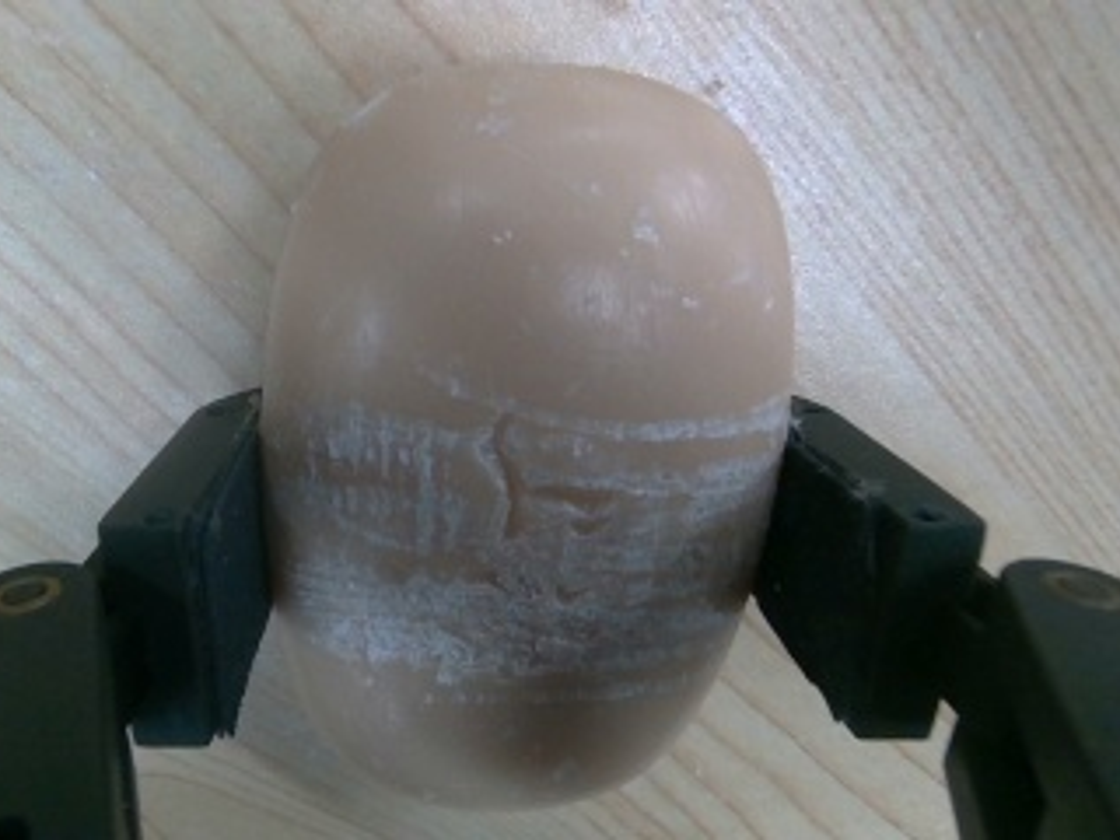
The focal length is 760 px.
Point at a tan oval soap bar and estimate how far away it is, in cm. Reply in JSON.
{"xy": [530, 358], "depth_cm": 6.6}
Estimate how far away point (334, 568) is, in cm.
7.7
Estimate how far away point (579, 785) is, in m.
0.084
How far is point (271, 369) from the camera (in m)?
0.077
